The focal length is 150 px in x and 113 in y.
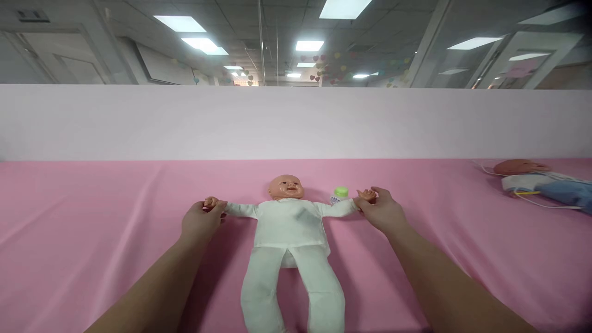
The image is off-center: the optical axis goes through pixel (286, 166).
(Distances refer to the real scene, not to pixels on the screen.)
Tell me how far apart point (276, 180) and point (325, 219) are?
22.0cm

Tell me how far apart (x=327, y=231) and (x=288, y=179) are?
0.221 metres

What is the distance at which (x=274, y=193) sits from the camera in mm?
453

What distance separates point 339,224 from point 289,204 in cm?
16.1

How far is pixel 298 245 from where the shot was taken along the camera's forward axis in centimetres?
30.3

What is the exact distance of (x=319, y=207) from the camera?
429mm

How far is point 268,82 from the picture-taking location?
7.256 m

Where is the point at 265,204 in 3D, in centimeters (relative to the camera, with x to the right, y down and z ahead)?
(-6.2, 15.3, 44.5)

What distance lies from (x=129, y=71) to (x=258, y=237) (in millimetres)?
2749

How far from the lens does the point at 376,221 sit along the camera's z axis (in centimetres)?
31.6

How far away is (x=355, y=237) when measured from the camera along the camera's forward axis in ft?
1.241

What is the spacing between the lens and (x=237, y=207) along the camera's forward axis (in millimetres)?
431

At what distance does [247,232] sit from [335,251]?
231 mm

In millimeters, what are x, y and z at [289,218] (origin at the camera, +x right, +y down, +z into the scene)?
(9, 174, 366)

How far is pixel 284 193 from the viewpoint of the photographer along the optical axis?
432 mm

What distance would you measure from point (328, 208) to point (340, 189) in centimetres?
8.6

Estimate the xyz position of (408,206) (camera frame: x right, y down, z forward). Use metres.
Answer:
(0.397, 0.176, 0.481)

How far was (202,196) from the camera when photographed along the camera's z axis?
558 mm
